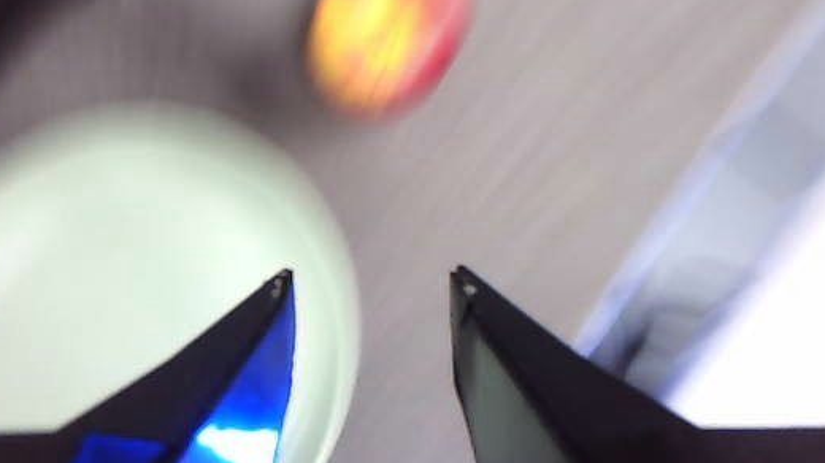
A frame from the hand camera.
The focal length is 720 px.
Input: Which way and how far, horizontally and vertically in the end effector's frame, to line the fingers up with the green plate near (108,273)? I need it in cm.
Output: left by 12.5 / down by 10.4
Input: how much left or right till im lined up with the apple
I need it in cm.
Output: right by 0.5
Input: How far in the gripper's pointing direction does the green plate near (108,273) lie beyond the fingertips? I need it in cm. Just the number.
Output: 19.2
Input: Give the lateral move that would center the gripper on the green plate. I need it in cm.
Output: left by 12.5
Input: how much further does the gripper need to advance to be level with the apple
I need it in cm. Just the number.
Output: 20.7
